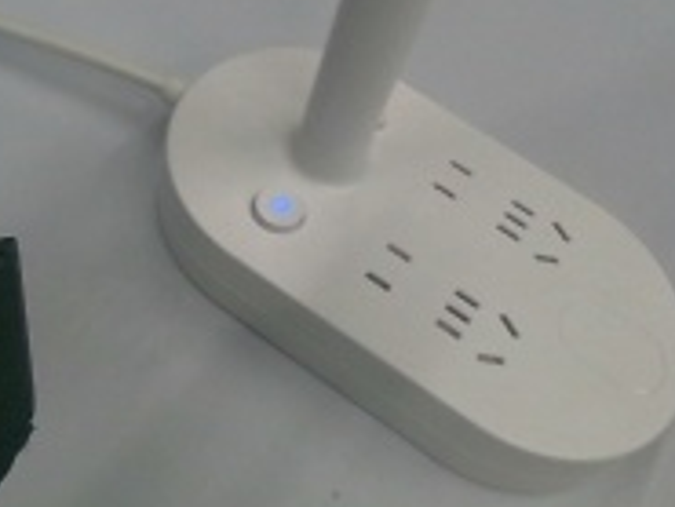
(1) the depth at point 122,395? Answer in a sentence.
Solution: Its depth is about 0.227 meters.
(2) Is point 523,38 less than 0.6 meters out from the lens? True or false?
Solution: True
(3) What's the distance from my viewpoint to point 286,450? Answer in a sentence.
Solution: That's 0.230 meters.
